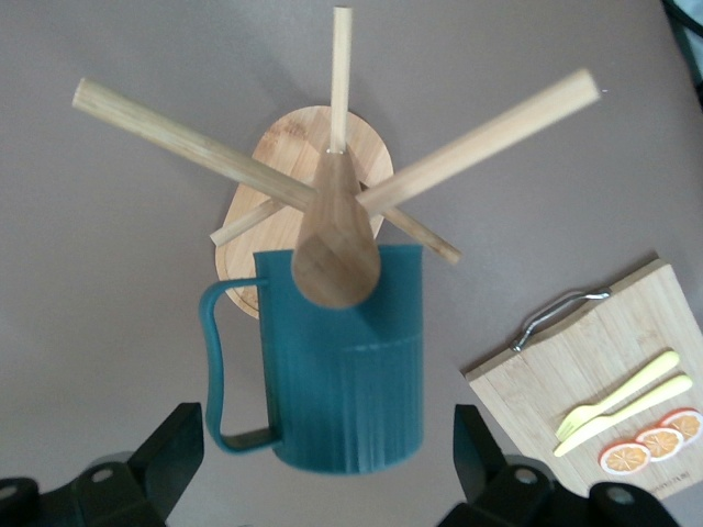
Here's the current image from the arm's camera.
**Question:** Please say distance from gripper finger tip until the cup near <345, 372>. Answer in a sentence.
**Answer:** Right now, the cup near <345, 372> is 23 millimeters from the gripper tips.

